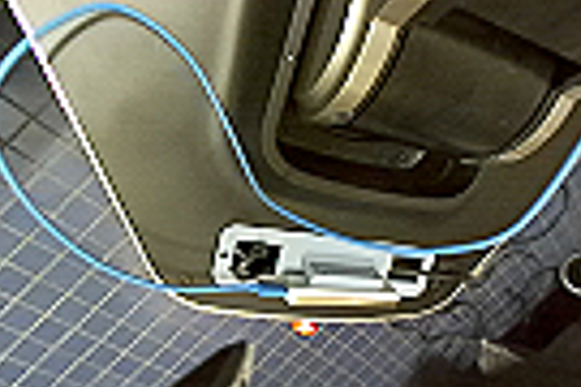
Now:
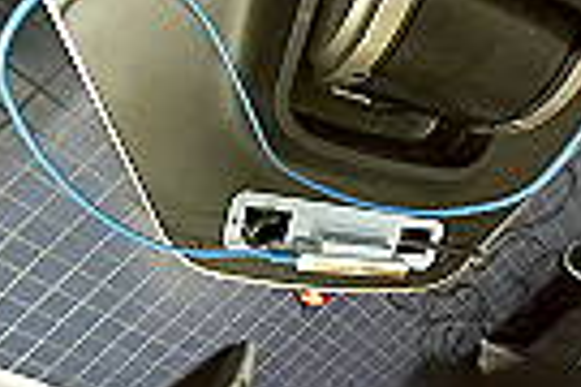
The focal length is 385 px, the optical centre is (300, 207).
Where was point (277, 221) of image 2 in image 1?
[267, 255]
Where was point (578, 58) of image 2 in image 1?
[557, 96]
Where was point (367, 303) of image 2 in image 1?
[362, 326]
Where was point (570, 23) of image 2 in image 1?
[547, 62]
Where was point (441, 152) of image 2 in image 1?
[428, 182]
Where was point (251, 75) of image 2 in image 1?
[238, 111]
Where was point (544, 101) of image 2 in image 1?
[527, 135]
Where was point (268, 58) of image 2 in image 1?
[255, 96]
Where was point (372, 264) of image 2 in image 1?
[363, 295]
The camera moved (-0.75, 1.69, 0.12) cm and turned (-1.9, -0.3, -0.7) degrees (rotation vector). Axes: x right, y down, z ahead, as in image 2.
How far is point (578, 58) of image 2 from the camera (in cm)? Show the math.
Same point in image 1: (557, 96)
Lens distortion: small
With the camera's turn undone = (557, 96) rotated by (1.9, 0.3, 0.7) degrees = (564, 85)
Parallax in y = 85 - 58 = 27 px
Pixels from centre = 85 - 207 = -122 px
Depth = (focal length * move down - pixels from centre * move ahead) / parallax = (385 * 1.69 - (-122) * 0.12) / 27 = (650.65 - (-14.64)) / 27 = 665.29 / 27 = 24.6 cm
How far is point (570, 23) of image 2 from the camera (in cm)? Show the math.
Same point in image 1: (547, 62)
Lens distortion: small
With the camera's turn undone = (547, 62) rotated by (1.9, 0.3, 0.7) degrees = (555, 50)
Parallax in y = 50 - 23 = 27 px
Pixels from centre = 50 - 207 = -157 px
Depth = (focal length * move down - pixels from centre * move ahead) / parallax = (385 * 1.69 - (-157) * 0.12) / 27 = (650.65 - (-18.84)) / 27 = 669.49 / 27 = 24.8 cm
